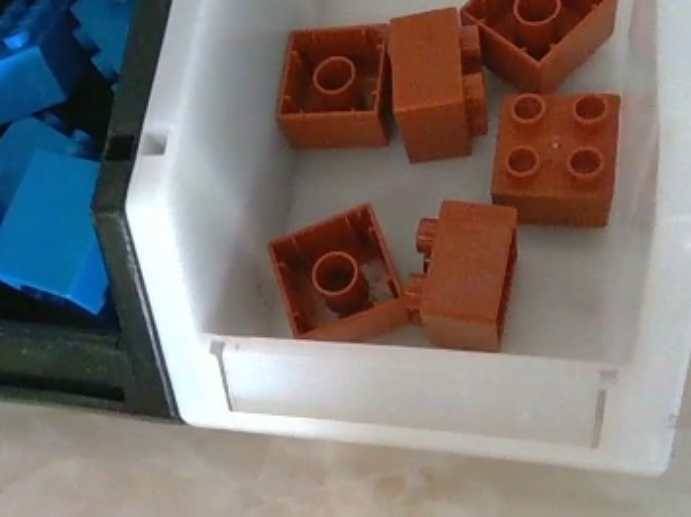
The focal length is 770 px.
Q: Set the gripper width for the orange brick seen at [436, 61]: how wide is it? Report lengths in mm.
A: roughly 25 millimetres
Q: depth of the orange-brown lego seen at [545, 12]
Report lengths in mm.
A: roughly 223 millimetres
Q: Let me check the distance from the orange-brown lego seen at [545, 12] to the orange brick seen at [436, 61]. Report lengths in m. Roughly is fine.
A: roughly 0.04 metres
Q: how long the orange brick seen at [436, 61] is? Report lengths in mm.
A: roughly 41 millimetres
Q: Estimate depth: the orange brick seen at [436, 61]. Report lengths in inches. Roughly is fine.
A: roughly 8 inches
